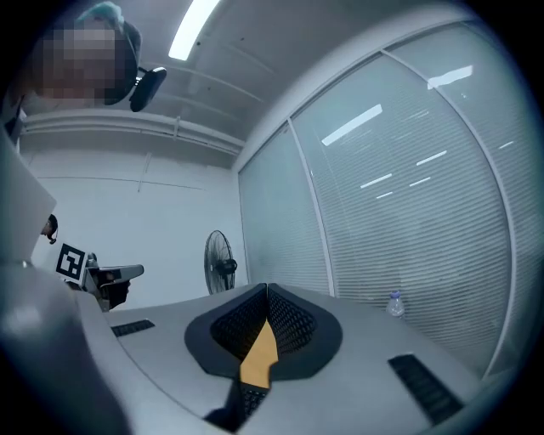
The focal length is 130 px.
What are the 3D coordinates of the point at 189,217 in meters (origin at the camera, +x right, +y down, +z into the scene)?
(-0.948, 0.004, 1.308)

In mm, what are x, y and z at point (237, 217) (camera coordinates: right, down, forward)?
(-463, 5, 1656)

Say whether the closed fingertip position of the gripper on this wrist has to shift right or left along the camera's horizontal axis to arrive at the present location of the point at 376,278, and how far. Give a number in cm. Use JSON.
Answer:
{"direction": "right", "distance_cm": 55.8}

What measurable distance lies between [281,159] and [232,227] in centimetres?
99.4

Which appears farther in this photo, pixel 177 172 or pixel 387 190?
pixel 177 172

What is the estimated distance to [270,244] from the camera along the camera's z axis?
119.0 centimetres

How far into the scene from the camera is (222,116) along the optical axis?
155.4 centimetres

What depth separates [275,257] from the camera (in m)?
1.128

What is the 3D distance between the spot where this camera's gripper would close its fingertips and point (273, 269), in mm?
1117

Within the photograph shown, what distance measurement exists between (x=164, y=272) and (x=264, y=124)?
194.9 cm

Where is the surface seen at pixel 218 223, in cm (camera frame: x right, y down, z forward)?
(-65.5, 8.7, 149.3)

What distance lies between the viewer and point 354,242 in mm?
656

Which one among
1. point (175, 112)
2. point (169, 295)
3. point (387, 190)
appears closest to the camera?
point (387, 190)

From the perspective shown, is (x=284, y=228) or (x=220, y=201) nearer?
(x=284, y=228)

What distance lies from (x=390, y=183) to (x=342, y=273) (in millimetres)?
585

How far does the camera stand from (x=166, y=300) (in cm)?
90.4

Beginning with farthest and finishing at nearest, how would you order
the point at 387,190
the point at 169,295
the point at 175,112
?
the point at 175,112
the point at 169,295
the point at 387,190

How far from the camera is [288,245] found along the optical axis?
3.376 feet

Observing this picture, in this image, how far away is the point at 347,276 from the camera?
0.659 metres

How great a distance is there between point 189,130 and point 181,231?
1.165m

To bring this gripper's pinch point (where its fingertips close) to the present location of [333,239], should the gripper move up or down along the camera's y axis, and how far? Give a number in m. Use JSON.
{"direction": "down", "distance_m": 0.088}

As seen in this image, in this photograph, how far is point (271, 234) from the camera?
1.195 m

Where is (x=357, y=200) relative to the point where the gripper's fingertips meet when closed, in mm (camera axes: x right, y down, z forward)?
(498, -145, 557)

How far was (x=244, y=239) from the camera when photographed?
5.129ft

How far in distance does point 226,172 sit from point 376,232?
1.885m

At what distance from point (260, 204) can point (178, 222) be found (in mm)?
933

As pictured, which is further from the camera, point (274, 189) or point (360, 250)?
point (274, 189)
